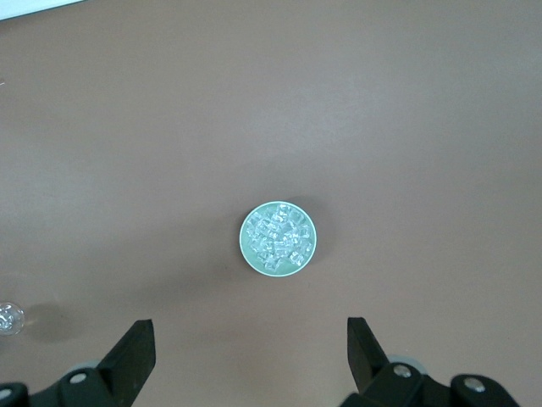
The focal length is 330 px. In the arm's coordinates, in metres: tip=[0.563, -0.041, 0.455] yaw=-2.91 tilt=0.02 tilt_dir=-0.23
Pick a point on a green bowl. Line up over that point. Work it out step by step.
Green bowl: at (246, 242)
Spot straight below the gripper: (269, 213)
Gap right in the picture ≈ -0.044 m
Gap up in the picture ≈ -0.050 m
Picture right, in the arm's axes = (cos(yaw), sin(yaw)) = (cos(-2.91), sin(-2.91)) = (-0.973, -0.230)
Picture up, in the arm's axes = (-sin(yaw), cos(yaw)) = (0.230, -0.973)
Move = gap right × picture right + gap up × picture up = -0.044 × (-0.973, -0.230) + (-0.050) × (0.230, -0.973) = (0.031, 0.059) m
Goal = tip + move = (0.563, -0.041) + (0.031, 0.059) = (0.594, 0.018) m
Length of the move = √(0.031² + 0.059²) = 0.067 m
Already lined up (within 0.02 m)? 0.067 ≥ 0.02, so no
